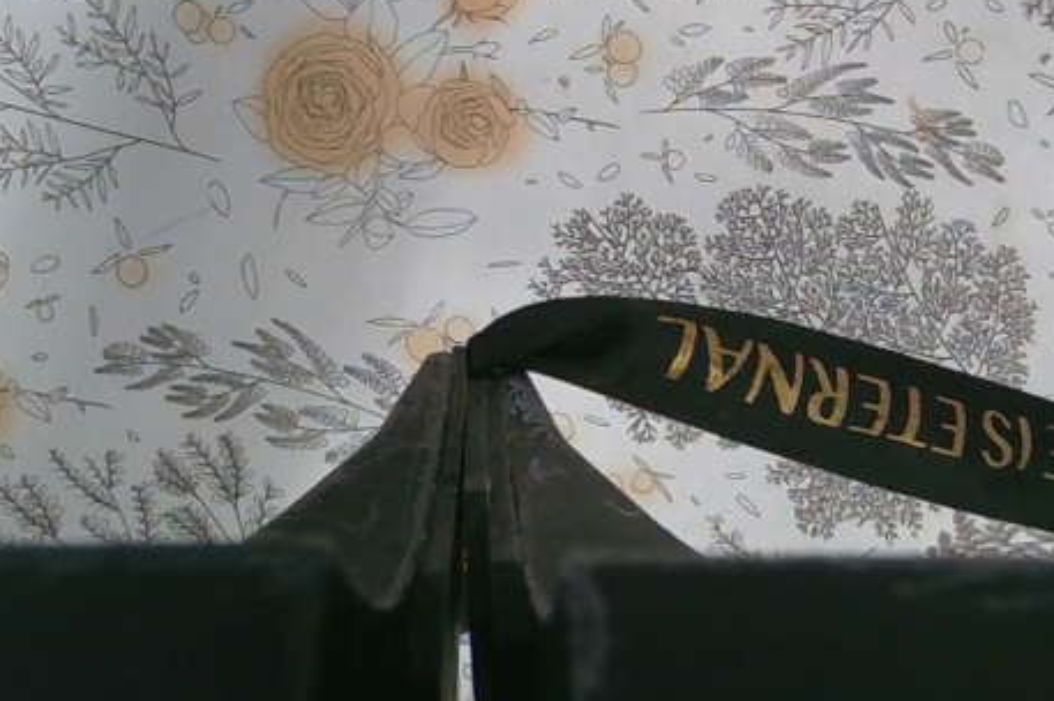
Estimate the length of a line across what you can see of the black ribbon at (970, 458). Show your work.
True size ≈ 2.1 cm
Edge pixels: (957, 507), (992, 383)
Size in the image = √((992 − 957)² + (507 − 383)²) = 129 px
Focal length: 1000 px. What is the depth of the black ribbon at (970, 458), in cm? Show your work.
Depth = focal length × true size ÷ size in the image = 1000 × 2.1 ÷ 129 = 16.3 cm
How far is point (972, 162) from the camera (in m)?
0.30
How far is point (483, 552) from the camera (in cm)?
7.7
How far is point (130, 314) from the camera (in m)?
0.29
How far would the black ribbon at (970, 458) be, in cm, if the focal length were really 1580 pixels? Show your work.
Depth = focal length × true size ÷ size in the image = 1580 × 2.1 ÷ 129 = 25.7 cm
